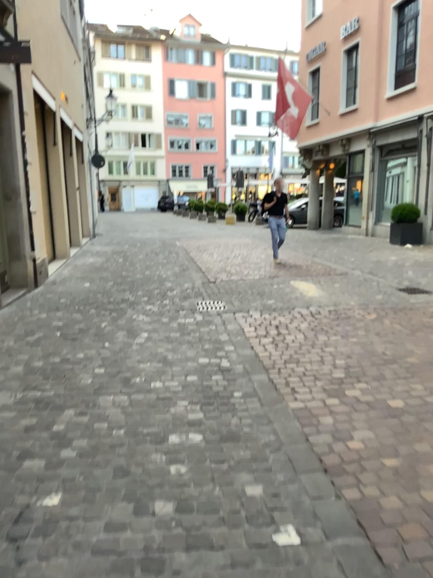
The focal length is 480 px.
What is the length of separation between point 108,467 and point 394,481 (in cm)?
138

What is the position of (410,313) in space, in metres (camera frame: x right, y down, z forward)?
(2.00, 0.32, 4.89)

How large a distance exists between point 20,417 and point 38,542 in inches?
47.5

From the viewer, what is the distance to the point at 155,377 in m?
3.60

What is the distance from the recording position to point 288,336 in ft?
14.5

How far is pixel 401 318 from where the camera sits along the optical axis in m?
4.77

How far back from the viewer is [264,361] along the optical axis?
3.94 metres

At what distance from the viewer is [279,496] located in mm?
2164

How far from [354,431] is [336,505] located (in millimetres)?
696

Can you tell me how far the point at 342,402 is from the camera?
312 centimetres

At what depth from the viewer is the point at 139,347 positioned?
4.14 metres

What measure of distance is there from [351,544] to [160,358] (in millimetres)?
2332

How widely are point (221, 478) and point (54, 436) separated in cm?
103

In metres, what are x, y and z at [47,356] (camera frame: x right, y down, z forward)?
(-1.37, 0.60, 3.88)

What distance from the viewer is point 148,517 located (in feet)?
6.54

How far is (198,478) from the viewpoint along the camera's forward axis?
2.30 m

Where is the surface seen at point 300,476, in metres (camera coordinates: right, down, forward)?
(0.41, 0.94, 2.32)

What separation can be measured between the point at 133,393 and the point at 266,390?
36.8 inches
